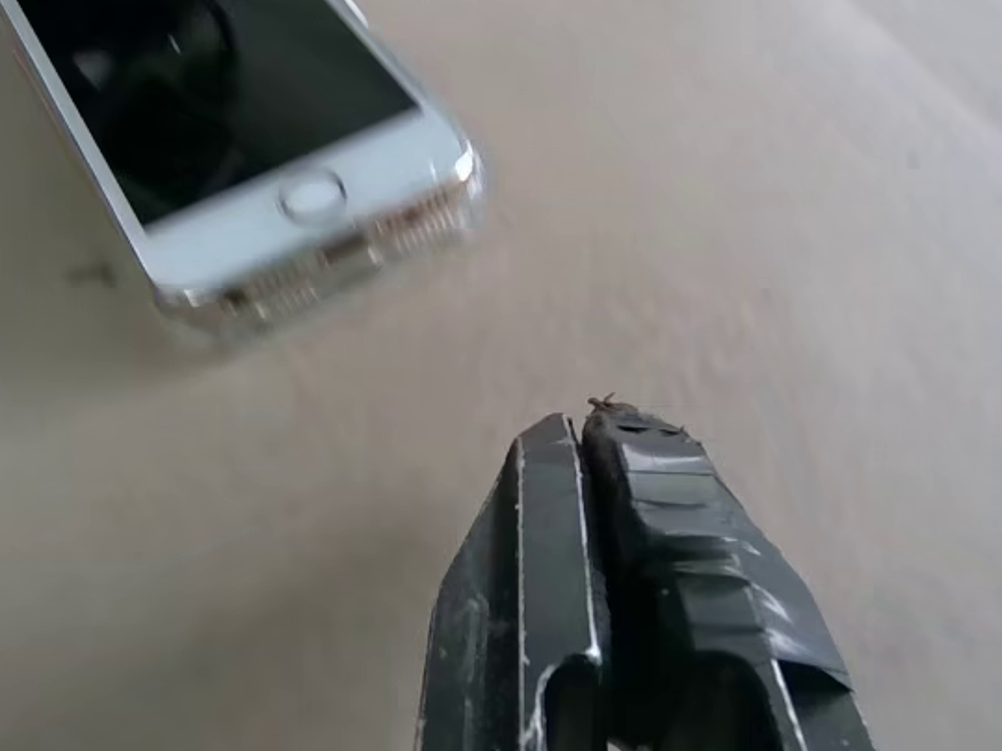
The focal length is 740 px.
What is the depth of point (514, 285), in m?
0.132
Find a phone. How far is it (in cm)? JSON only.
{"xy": [270, 162], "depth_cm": 12.2}
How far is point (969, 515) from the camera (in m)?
0.116
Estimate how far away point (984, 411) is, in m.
0.126
